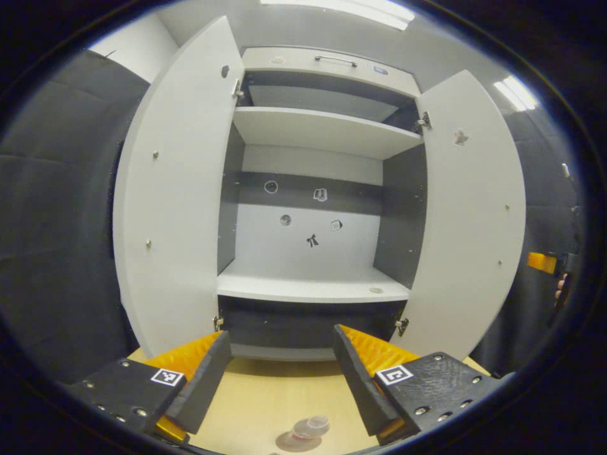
Question: distance camera point [403, 169]
Answer: The distance from the camera to point [403, 169] is 57.7 centimetres.

Question: How distant is point [387, 291] from point [153, 294]?
Answer: The estimated distance from point [387, 291] to point [153, 294] is 51.2 centimetres.

Question: Point [270, 203]: how much farther than point [387, 291]?
Answer: The distance from the camera to point [270, 203] exceeds that to point [387, 291] by 20.1 centimetres.

Question: Guess how far point [265, 196] is from the lens.
Answer: The picture puts point [265, 196] at a depth of 67.6 centimetres.

Question: How far into the scene is point [153, 294], counting from the camera?
Answer: Point [153, 294] lies at roughly 16.9 centimetres from the camera.

Question: What's the depth to point [125, 268]?
Answer: Relative to the camera, point [125, 268] sits at a depth of 12.6 centimetres.

Question: depth of point [319, 99]
Answer: The distance from the camera to point [319, 99] is 56.7 centimetres.

Question: Find the real distance, not the image one, between point [319, 99] and point [265, 196].
Answer: Measured in 3D, the distance from point [319, 99] to point [265, 196] is 44.3 centimetres.

